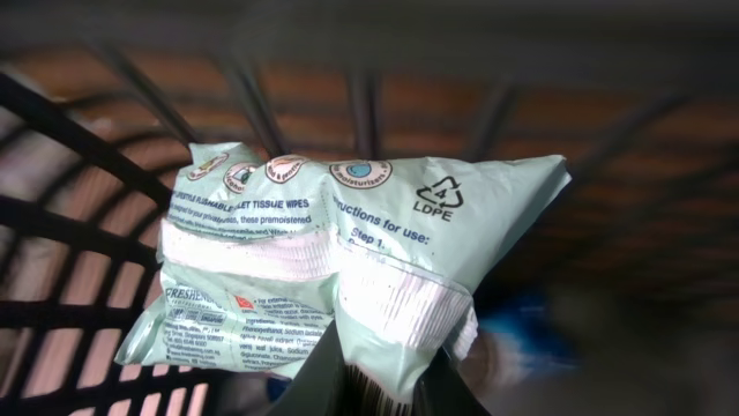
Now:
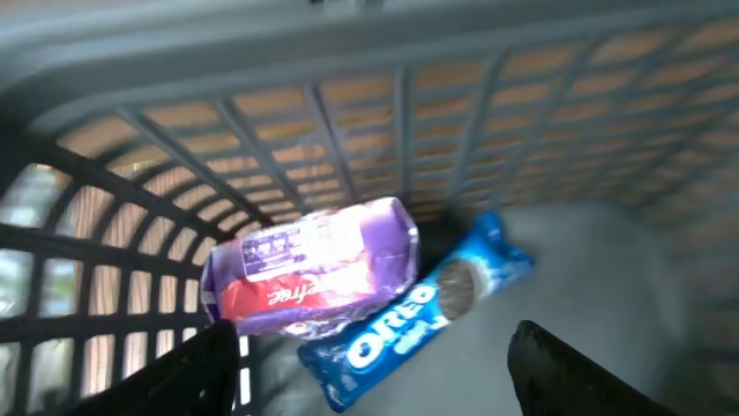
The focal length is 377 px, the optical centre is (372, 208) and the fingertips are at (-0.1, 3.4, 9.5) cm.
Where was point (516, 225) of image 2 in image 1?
[560, 307]
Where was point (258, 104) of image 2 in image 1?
[285, 88]
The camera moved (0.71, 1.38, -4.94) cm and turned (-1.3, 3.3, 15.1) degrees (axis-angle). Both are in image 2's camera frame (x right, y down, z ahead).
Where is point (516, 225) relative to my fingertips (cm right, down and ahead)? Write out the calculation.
Match in image 1: (560, 307)
Lens distortion: small
Corrected for the turn = (560, 307) rotated by (1.3, -3.3, -15.1) degrees = (550, 248)
Parallax in x = 550 - 516 = 34 px
Pixels from centre = 550 - 372 = 178 px
Depth = (focal length * move right - pixels from centre * move ahead) / parallax = (377 * 0.71 - 178 * (-4.94)) / 34 = (267.67 - (-879.32)) / 34 = 1146.99 / 34 = 33.7 cm
Right of the camera = (x - centre x) * depth / focal length = (516 - 372) * 33.7 / 377 = 12.9 cm
Down from the camera = (y - centre y) * depth / focal length = (225 - 208) * 33.7 / 377 = 1.5 cm
From the fingertips = (right, down, depth) - fingertips = (12.9, 1.5, 33.7) - (-0.1, 3.4, 9.5) = (13.0, -1.9, 24.2) cm
Between the fingers? no
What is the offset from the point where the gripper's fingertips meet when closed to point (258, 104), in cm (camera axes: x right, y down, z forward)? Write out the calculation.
Match in image 1: (285, 88)
Lens distortion: small
Corrected for the turn = (285, 88) rotated by (1.3, -3.3, -15.1) degrees = (231, 107)
Parallax in x = 231 - 258 = -27 px
Pixels from centre = 231 - 372 = -141 px
Depth = (focal length * move right - pixels from centre * move ahead) / parallax = (377 * 0.71 - (-141) * (-4.94)) / (-27) = (267.67 - 696.54) / (-27) = -428.87 / (-27) = 15.9 cm
Right of the camera = (x - centre x) * depth / focal length = (258 - 372) * 15.9 / 377 = -4.8 cm
Down from the camera = (y - centre y) * depth / focal length = (104 - 208) * 15.9 / 377 = -4.4 cm
From the fingertips = (right, down, depth) - fingertips = (-4.8, -4.4, 15.9) - (-0.1, 3.4, 9.5) = (-4.7, -7.8, 6.4) cm
Between the fingers? no
